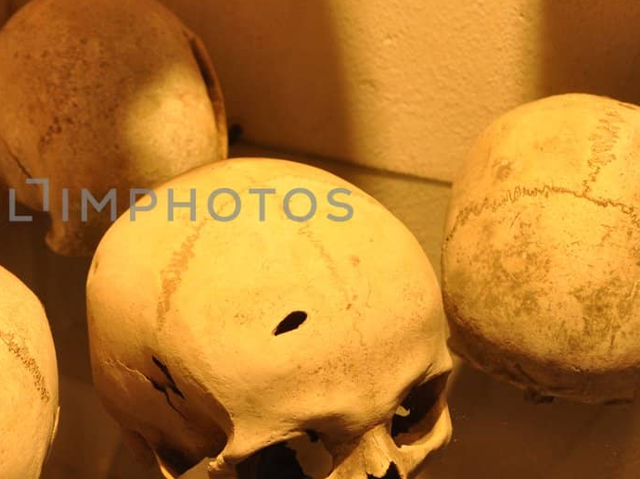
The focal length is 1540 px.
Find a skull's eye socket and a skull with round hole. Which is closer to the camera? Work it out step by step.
Skull's eye socket: at (285, 466), depth ~ 64.5 cm
Skull with round hole: at (276, 355), depth ~ 57.4 cm
Compare the depths: 57.4 < 64.5
Answer: skull with round hole
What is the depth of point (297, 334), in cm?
57.5
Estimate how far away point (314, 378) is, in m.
0.577
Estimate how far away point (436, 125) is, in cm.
77.8
